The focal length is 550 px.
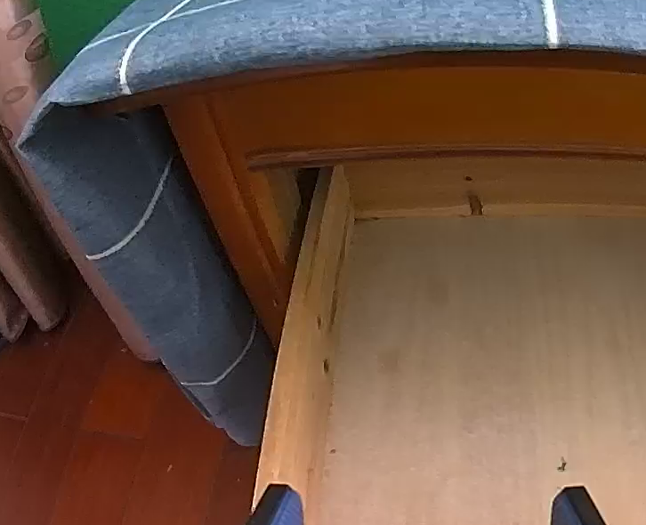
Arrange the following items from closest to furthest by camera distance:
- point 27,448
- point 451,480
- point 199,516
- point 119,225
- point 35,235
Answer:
point 119,225 → point 451,480 → point 199,516 → point 27,448 → point 35,235

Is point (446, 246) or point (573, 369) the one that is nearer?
point (573, 369)

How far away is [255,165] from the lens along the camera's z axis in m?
0.255

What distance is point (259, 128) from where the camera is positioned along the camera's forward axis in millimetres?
240

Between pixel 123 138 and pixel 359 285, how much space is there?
0.626 ft

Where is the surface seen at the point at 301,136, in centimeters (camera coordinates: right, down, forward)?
(-1.1, -5.6, 24.0)

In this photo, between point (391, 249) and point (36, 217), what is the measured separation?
2.040 ft

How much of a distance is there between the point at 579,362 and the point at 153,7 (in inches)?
11.40

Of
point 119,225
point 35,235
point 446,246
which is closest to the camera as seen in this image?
point 119,225

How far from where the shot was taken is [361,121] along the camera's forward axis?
0.750ft

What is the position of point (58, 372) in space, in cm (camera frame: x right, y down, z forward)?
(-39.2, 14.3, 72.4)

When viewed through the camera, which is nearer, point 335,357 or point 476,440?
point 476,440

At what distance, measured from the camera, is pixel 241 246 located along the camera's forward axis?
29.6 cm

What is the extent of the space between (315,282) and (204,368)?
85mm

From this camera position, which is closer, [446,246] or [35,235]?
[446,246]

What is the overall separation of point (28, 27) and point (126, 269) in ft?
1.039

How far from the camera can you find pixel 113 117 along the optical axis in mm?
228

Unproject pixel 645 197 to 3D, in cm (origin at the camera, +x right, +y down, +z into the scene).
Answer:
(23.3, -5.5, 35.2)

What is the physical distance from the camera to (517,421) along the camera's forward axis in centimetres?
27.9

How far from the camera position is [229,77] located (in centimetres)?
15.6

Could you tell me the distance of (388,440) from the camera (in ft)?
0.948

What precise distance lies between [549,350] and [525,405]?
0.041m

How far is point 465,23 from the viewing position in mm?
134
